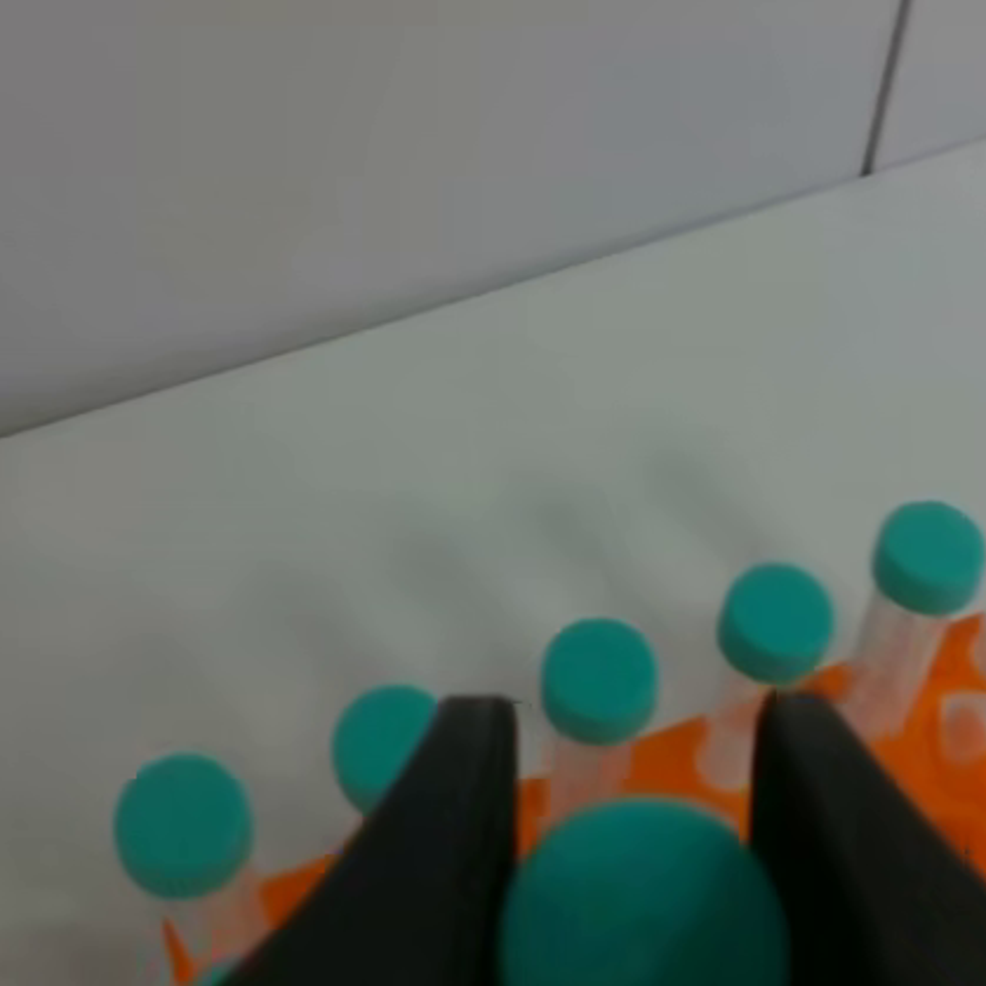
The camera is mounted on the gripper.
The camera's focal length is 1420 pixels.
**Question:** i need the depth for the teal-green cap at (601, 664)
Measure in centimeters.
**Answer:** Approx. 24.5 centimeters

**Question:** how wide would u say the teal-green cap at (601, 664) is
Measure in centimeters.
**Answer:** Approx. 1.9 centimeters

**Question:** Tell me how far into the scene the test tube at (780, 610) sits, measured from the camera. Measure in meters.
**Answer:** Approx. 0.254 meters

